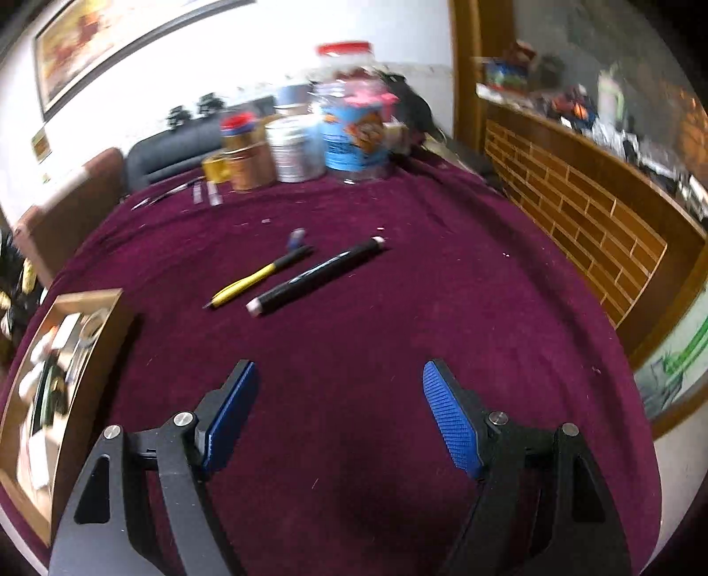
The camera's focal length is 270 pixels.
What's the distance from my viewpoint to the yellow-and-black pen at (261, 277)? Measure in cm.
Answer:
Measured from the camera, the yellow-and-black pen at (261, 277) is 27.1 cm away.
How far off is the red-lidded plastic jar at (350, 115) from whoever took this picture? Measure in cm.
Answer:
The distance between the lens and the red-lidded plastic jar at (350, 115) is 32.3 cm.
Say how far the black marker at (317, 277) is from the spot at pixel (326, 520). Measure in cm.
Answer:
Taking depth into account, the black marker at (317, 277) and the spot at pixel (326, 520) are 20.1 cm apart.
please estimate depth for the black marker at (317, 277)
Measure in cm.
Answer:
Along the camera's viewing axis, the black marker at (317, 277) is 25.4 cm out.
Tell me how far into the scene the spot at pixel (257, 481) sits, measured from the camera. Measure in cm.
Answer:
Seen from the camera, the spot at pixel (257, 481) lies at a depth of 13.8 cm.
